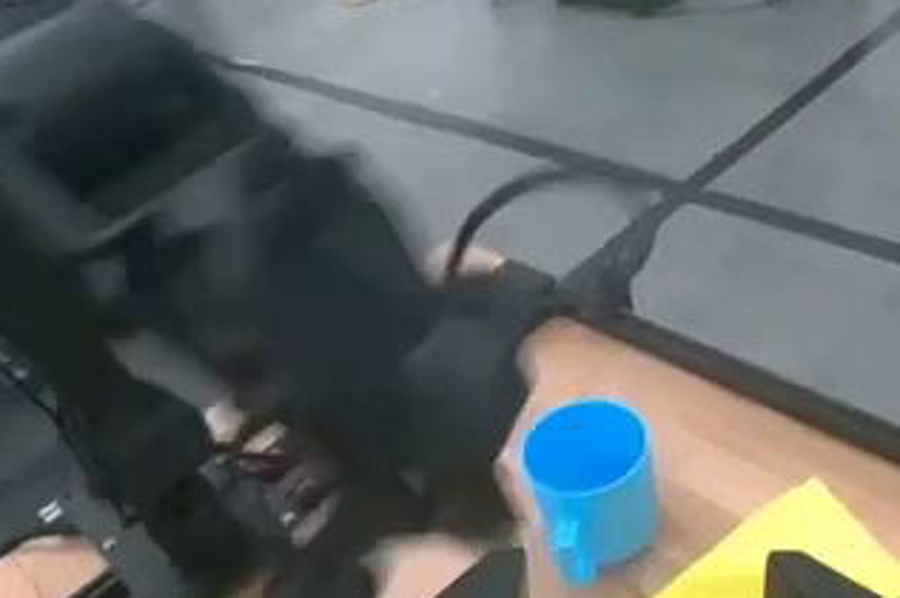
**How long is the blue mug located at (571, 468), measured along its longest visible side? Measure in cm. Format: JSON**
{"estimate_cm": 11.3}

**Edge to edge, how wide is the blue mug located at (571, 468)? Measure in cm. Format: JSON**
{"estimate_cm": 7.5}

**Q: distance between the handle located at (576, 568) and the blue mug located at (571, 468)? Measure in cm. Format: JSON**
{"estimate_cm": 8.0}

